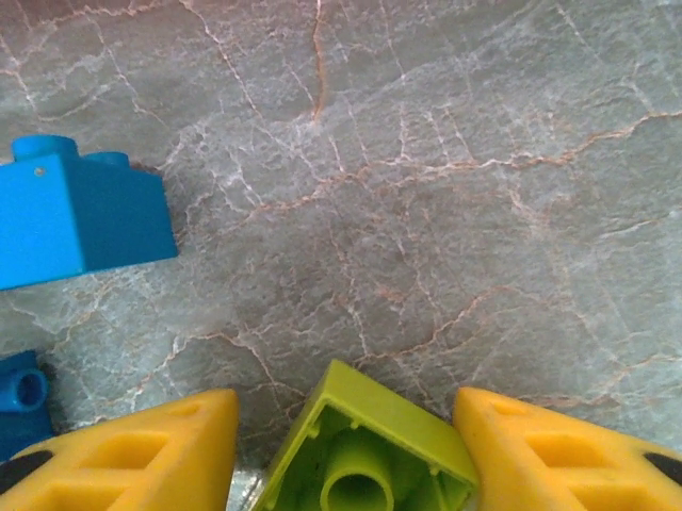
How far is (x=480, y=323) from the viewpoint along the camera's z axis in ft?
0.303

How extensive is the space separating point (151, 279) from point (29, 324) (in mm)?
33

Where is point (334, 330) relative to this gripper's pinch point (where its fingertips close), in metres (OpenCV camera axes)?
(-0.003, -0.017, 0.001)

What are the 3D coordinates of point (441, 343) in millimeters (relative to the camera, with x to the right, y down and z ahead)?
(22, 20, 93)

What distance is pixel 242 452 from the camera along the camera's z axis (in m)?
0.098

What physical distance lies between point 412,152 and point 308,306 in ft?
0.135

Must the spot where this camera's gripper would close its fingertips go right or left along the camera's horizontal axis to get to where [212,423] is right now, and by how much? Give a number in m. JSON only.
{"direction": "left", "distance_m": 0.024}

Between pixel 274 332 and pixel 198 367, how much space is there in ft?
0.067

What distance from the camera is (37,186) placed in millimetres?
65

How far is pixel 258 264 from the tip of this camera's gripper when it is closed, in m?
0.038

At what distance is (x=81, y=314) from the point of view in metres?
0.099

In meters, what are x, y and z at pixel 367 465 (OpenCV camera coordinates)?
(0.004, 0.038, 0.074)

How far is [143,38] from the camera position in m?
0.093

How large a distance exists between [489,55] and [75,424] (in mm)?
129

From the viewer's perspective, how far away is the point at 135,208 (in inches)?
3.25

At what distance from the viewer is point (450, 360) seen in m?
0.093

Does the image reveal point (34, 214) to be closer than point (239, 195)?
Yes

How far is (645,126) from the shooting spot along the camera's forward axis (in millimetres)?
87

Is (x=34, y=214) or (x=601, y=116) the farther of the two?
(x=601, y=116)

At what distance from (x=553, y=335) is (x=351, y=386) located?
0.047 metres

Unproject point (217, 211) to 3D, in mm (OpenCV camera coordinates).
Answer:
(-29, -9, 95)

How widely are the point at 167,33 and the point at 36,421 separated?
0.312 ft

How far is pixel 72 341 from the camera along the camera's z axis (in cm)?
9.9
